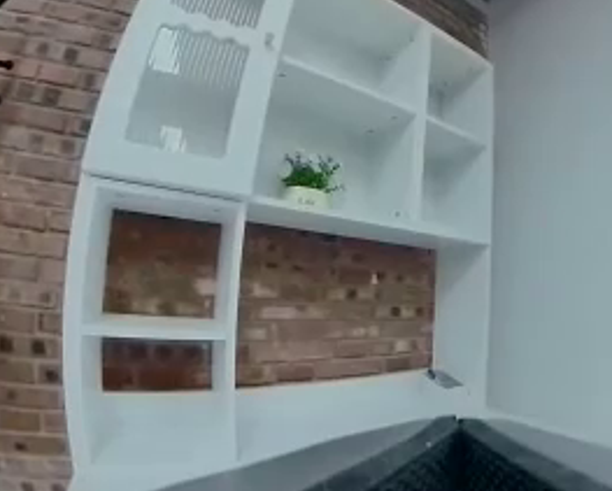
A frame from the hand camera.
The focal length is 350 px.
<question>In three-dimensional space, how far apart are the surface at <496, 66> and the surface at <215, 385>?
a) 9 in
b) 17 in
c) 67 in
d) 34 in</question>
<answer>c</answer>
<question>How far is the surface at <347, 38> located from the surface at <373, 424>?
a) 45 in
b) 65 in</question>
<answer>a</answer>
<question>Need depth of the surface at <326, 45> from the camera.
a) 11 in
b) 42 in
c) 22 in
d) 80 in</question>
<answer>b</answer>
<question>depth check: the surface at <496, 66> beyond the surface at <373, 424>?
a) No
b) Yes</question>
<answer>b</answer>
<question>depth from camera for the surface at <259, 429>
a) 55 in
b) 165 in
c) 32 in
d) 96 in</question>
<answer>c</answer>
<question>Based on this photo, what's the distance between the surface at <326, 45> and the surface at <259, 429>?
a) 91 in
b) 20 in
c) 192 in
d) 43 in</question>
<answer>d</answer>
